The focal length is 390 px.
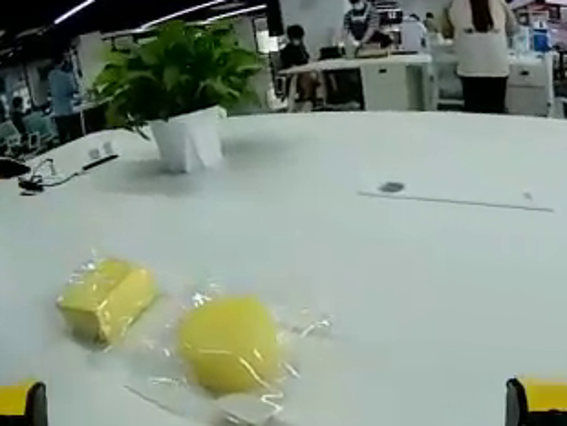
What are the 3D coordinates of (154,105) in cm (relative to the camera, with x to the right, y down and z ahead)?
(-26.3, -22.2, 73.9)

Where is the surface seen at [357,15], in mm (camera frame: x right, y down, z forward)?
(863, -2291, 4000)

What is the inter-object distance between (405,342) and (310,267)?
15.0cm

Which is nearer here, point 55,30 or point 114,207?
point 114,207

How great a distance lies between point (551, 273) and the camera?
1.069 feet

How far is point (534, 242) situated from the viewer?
380 mm

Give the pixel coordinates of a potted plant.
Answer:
(169,86)

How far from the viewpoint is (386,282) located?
1.217 ft

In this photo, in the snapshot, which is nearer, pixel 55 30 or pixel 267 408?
pixel 267 408

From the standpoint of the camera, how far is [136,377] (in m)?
0.30

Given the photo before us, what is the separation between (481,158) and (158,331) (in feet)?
2.01

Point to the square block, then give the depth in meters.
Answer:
(106, 300), 0.339 meters

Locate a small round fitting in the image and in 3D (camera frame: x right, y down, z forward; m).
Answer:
(394, 187), at (0.171, -0.040, 0.578)

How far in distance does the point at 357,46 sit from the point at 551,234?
409.1cm

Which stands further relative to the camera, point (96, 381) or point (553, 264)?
point (553, 264)

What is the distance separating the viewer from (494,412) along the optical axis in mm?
211

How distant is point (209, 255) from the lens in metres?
0.47

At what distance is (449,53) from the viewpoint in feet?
8.91

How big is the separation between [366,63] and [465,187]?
282.5 centimetres

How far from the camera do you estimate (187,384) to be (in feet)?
0.94

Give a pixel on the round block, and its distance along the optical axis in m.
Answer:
(229, 342), 0.273 m
